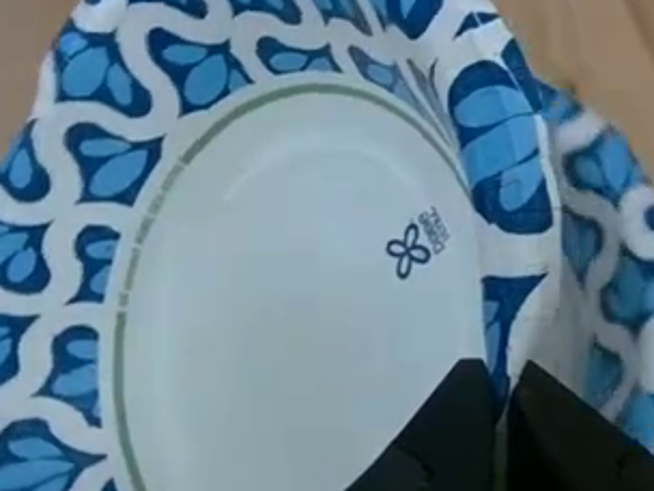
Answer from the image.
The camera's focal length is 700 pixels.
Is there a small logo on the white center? Yes, there is.
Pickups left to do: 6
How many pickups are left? 6 pickups
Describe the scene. A disposable plate or bowl with a white center and a blue patterned rim fills most of the view, over a light brown surface. Dark gripper fingers are at the bottom right near its rim, and more of the same blue pattern shows at the right edge.
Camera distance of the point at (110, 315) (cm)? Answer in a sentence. The depth of the point at (110, 315) is 18.0 centimeters.
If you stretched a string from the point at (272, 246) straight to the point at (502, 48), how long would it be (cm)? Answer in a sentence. Between the point at (272, 246) and the point at (502, 48), the distance is 8.1 centimeters.
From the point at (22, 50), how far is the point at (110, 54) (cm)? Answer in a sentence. From the point at (22, 50) to the point at (110, 54) it is 21.2 centimeters.
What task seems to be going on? Gripping a disposable plate or bowl
